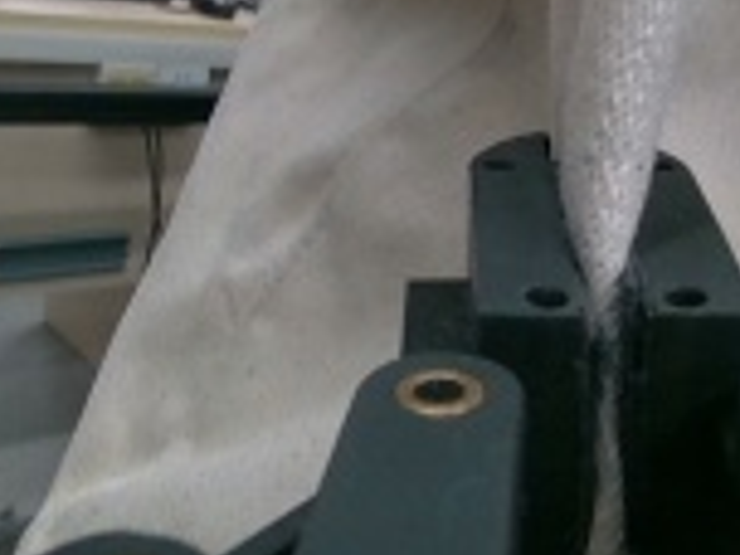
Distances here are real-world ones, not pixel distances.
<question>Report the point-to-point distance between the spot at (41, 318) and the spot at (60, 387). Roughly is fine.</question>
<answer>1 ft</answer>
<question>Report the point-to-point distance between the spot at (703, 343) and the spot at (70, 70). Roughly is fine.</question>
<answer>5 ft</answer>
<question>Report the point-to-point distance between the spot at (440, 445) and the spot at (158, 70). Roughly is fine.</question>
<answer>5 ft</answer>
